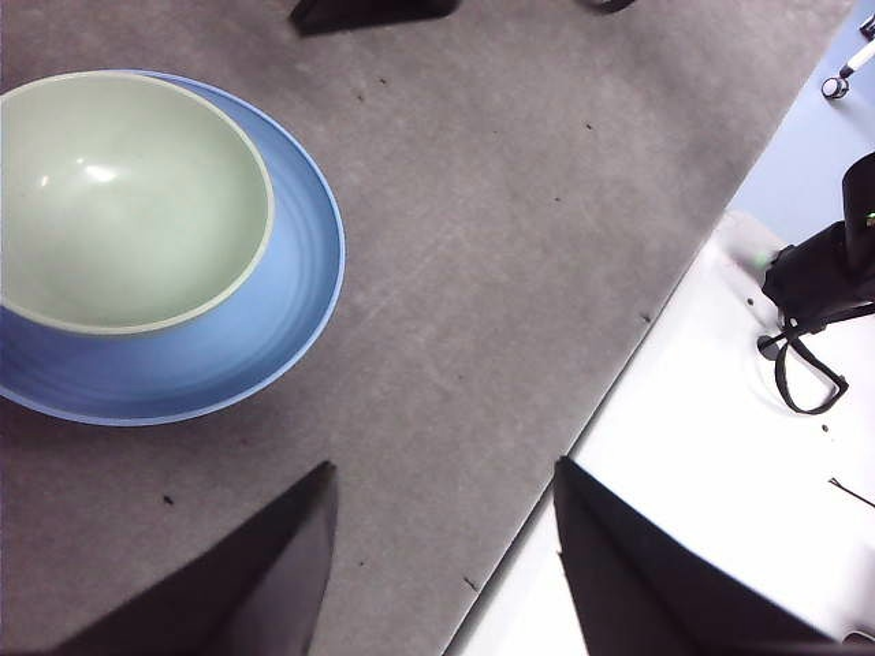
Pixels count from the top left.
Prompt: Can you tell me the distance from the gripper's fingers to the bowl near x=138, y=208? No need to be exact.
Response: 25 centimeters

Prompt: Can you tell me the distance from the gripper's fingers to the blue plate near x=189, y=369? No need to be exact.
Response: 21 centimeters

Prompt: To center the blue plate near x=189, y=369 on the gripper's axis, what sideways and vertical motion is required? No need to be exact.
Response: 12 centimeters left, then 5 centimeters down

